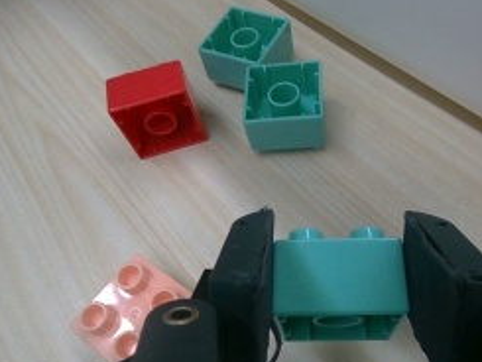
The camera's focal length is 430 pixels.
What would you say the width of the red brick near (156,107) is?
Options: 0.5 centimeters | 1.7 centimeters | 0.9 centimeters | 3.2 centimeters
3.2 centimeters
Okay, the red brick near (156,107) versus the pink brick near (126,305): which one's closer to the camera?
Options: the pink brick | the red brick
the pink brick
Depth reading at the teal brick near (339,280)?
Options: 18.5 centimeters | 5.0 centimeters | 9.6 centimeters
9.6 centimeters
